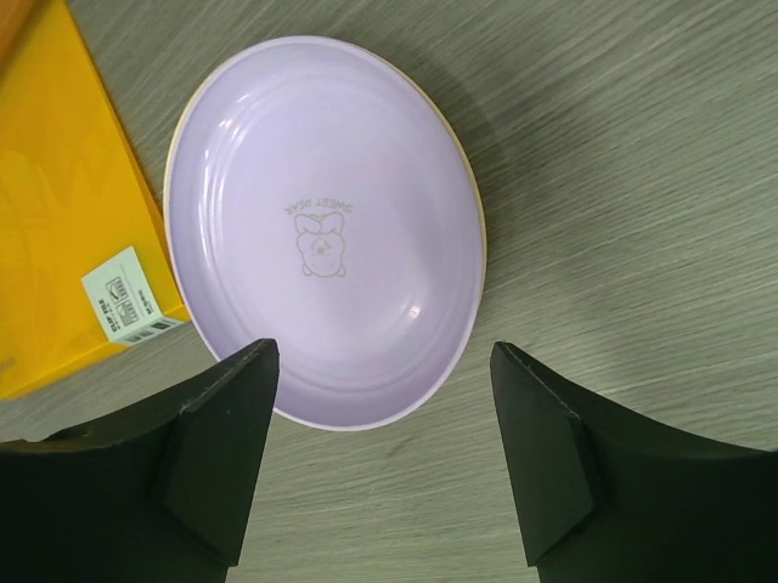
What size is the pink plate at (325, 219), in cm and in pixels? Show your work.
Real span ≈ 19.2 cm
Edges: (282, 38), (370, 426)
Span in pixels = √((370 - 282)² + (426 - 38)²) = 398 px
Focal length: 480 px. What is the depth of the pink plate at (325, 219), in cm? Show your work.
Depth = focal length · real span / span in pixels = 480 · 19.2 / 398 = 23.2 cm
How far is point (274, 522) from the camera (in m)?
0.37
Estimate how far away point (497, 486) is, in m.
0.27
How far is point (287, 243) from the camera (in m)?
0.27
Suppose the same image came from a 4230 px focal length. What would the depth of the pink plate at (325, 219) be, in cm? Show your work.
Depth = focal length · real span / span in pixels = 4230 · 19.2 / 398 = 204.1 cm
